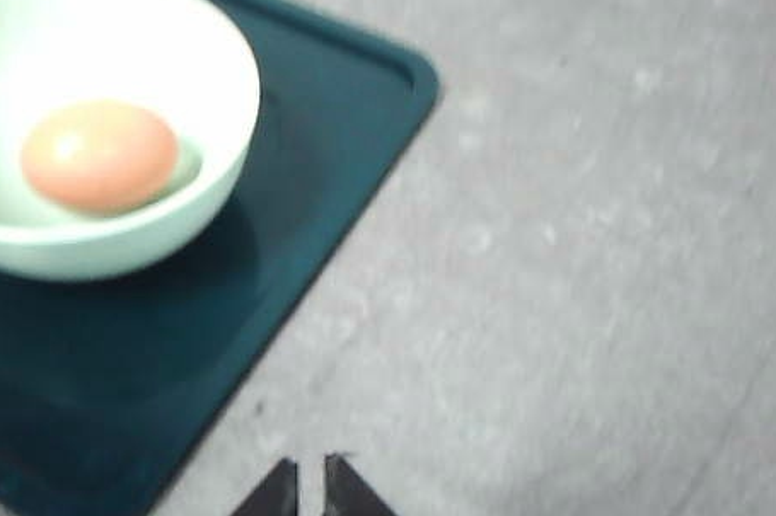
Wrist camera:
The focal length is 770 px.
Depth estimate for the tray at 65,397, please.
~27.1 centimetres

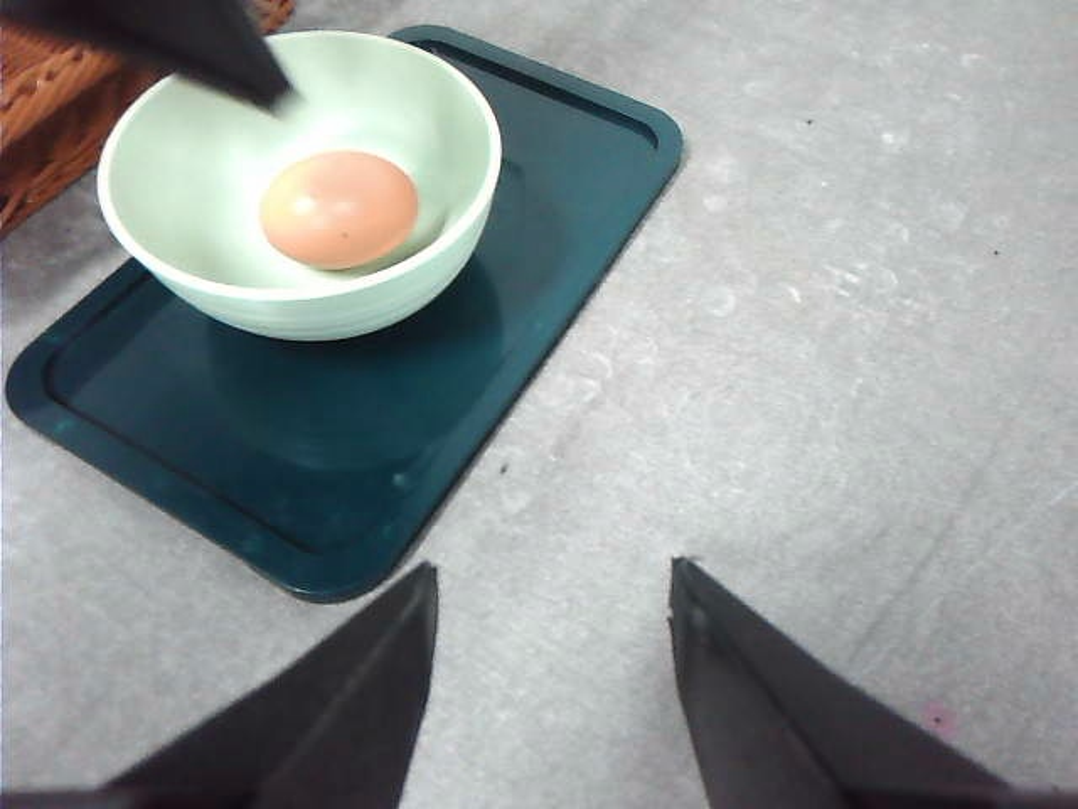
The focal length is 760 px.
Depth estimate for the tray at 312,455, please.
~26.8 centimetres

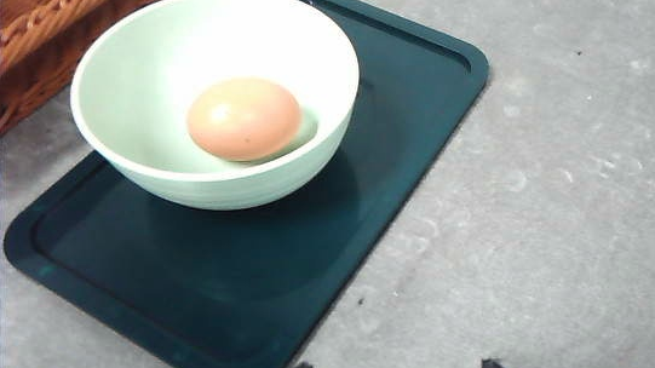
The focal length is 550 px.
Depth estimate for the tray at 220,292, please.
~26.9 centimetres

